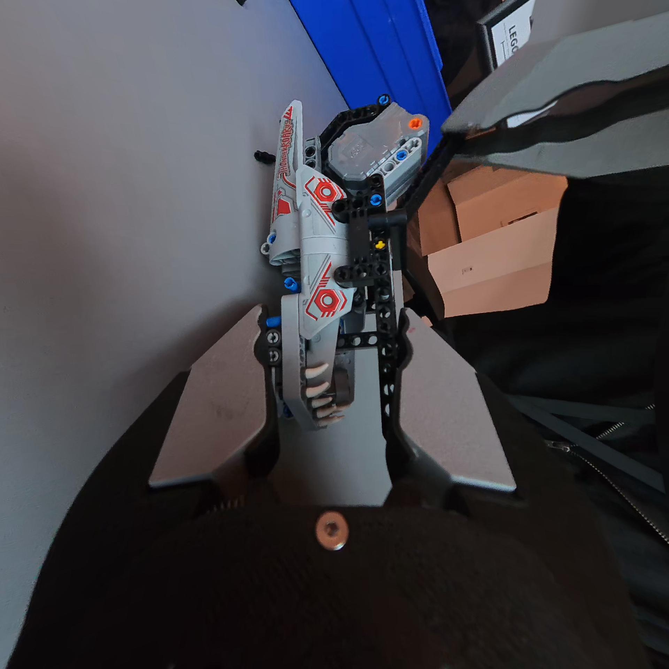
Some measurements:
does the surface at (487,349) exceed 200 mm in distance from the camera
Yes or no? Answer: Yes.
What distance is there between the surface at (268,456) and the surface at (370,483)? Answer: Around 153 mm.
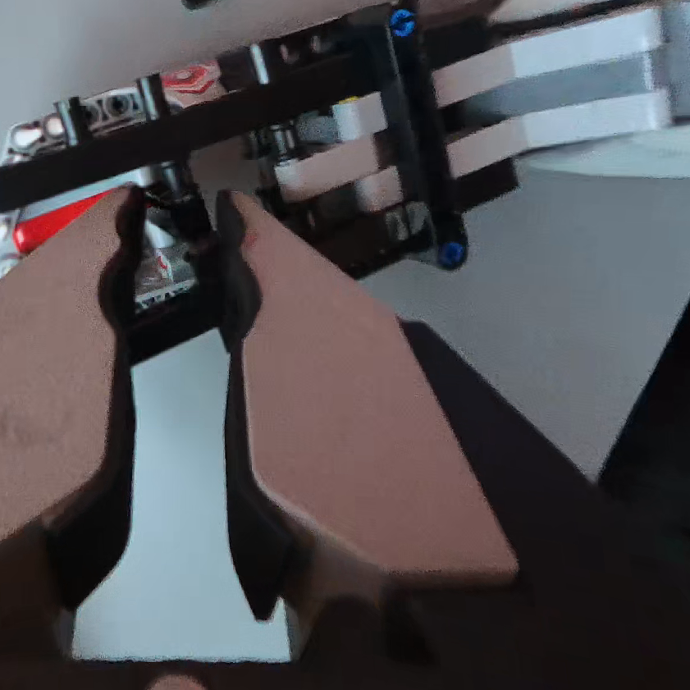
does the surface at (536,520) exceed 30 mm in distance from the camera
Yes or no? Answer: Yes.
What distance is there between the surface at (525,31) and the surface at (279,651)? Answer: Around 215 mm.
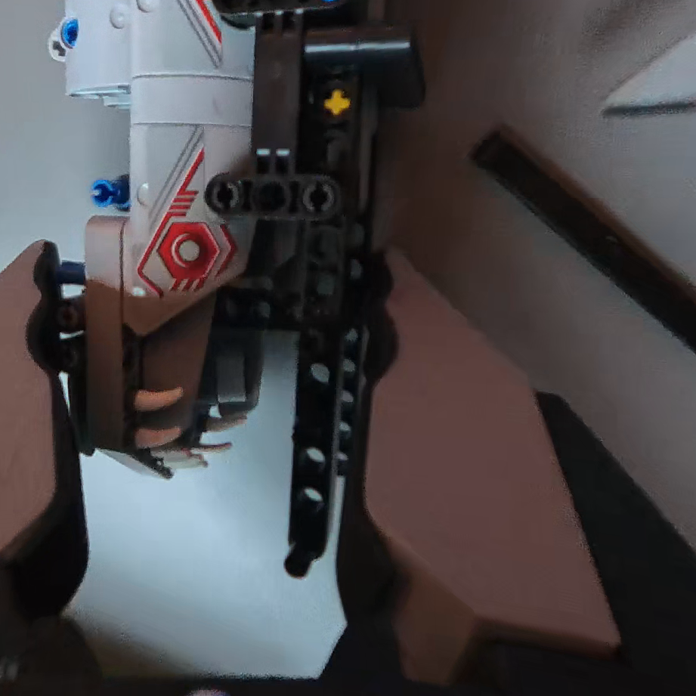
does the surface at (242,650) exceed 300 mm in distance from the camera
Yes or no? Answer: No.
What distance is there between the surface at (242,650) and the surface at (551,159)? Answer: Around 174 mm.
